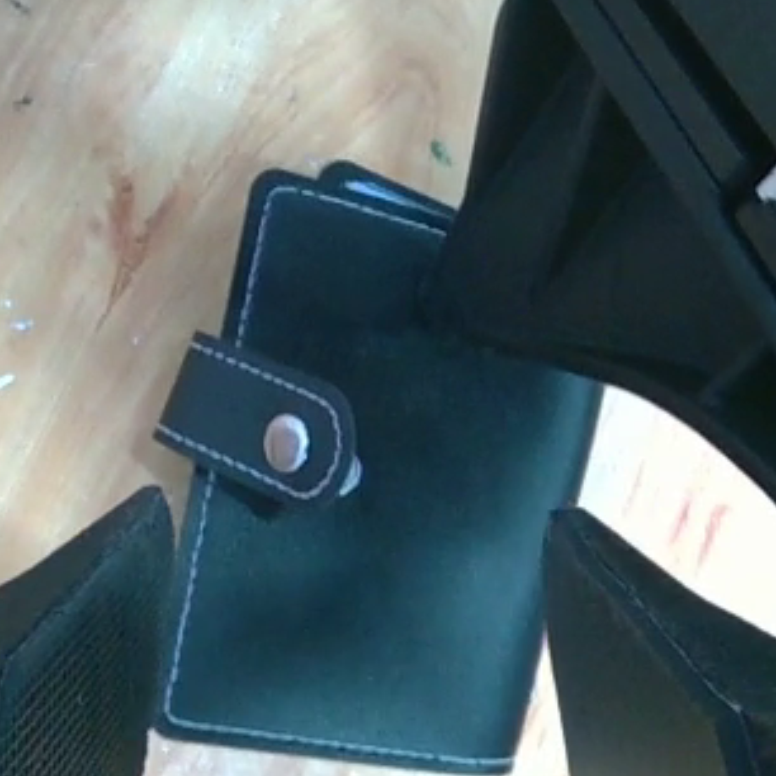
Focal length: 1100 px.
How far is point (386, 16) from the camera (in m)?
0.225
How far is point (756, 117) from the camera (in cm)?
10.7
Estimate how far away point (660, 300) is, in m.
0.149
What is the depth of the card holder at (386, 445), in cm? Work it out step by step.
True size ≈ 10.6 cm
Edge pixels: (299, 751), (430, 198)
Apparent size = √((430 - 299)² + (751 - 198)²) = 568 px
Depth = focal length × true size / apparent size = 1100 × 10.6 / 568 = 20.5 cm
